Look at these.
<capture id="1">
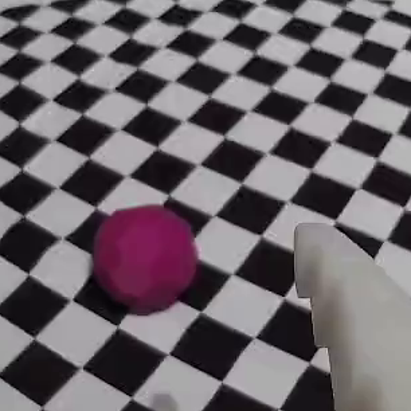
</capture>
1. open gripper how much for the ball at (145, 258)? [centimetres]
3.4 centimeters.
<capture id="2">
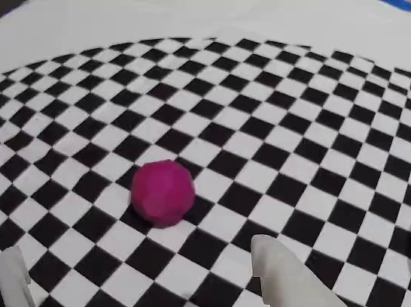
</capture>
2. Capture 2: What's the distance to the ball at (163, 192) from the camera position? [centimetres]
20.3 centimeters.
